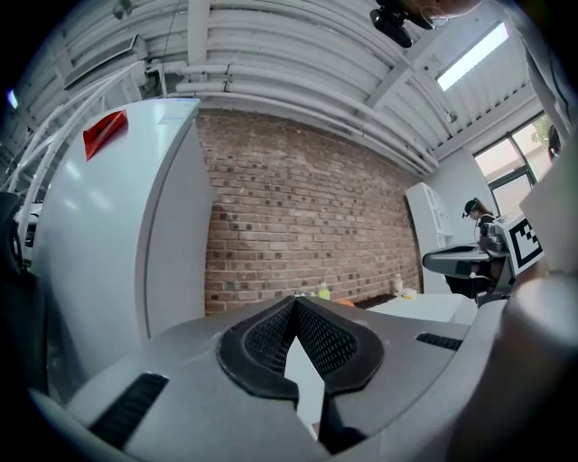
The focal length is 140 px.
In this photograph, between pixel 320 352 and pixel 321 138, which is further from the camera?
pixel 321 138

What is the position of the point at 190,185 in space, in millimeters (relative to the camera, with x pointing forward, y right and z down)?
(367, -323, -144)

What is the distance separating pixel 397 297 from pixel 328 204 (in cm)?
95.1

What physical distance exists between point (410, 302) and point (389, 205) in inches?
39.87

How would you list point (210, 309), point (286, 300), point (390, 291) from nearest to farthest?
point (286, 300), point (210, 309), point (390, 291)

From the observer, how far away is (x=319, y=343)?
0.240ft

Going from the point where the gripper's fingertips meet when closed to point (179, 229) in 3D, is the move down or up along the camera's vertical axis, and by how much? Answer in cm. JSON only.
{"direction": "up", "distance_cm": 5.5}

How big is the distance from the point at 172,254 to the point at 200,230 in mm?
267

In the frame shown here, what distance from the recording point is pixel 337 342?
60mm

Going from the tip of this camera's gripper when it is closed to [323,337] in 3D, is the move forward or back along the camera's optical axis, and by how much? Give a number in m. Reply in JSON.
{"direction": "back", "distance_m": 0.039}

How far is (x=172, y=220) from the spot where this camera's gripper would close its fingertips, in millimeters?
356

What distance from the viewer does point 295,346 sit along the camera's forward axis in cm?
45.8

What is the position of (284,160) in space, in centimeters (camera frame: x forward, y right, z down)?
(101.5, -5.9, -56.0)

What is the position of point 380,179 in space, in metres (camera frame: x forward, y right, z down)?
(1.375, 1.040, -0.599)

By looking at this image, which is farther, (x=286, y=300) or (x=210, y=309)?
(x=210, y=309)

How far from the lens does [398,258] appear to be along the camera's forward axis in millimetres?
1154

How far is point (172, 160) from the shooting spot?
0.737 ft

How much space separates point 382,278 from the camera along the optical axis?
102.8cm

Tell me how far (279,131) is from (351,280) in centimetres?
140.6

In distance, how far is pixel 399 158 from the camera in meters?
1.624

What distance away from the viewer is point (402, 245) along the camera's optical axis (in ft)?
3.994

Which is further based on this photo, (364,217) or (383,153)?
(383,153)

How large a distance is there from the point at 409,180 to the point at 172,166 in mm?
2652

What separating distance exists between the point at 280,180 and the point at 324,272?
2.381ft

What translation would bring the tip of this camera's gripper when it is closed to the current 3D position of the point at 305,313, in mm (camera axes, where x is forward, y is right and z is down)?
(-19, 3, 8)

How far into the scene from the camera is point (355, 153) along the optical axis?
134.8cm

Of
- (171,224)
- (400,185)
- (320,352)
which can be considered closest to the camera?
(320,352)
